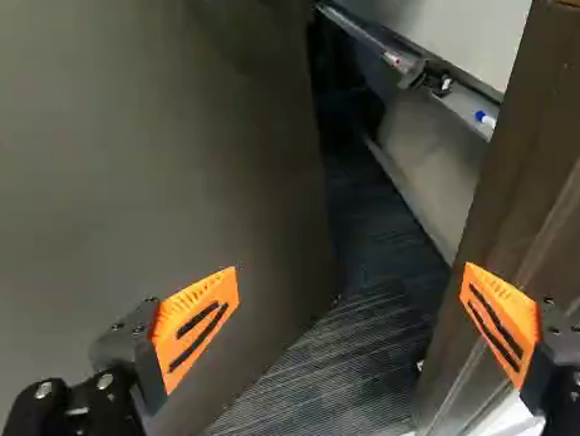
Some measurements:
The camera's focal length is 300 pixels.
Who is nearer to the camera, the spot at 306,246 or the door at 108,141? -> door at 108,141
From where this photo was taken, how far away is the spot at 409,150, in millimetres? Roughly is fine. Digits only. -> 1326
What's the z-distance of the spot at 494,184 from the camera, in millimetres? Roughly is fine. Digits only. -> 242
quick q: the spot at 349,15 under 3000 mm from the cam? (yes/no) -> yes
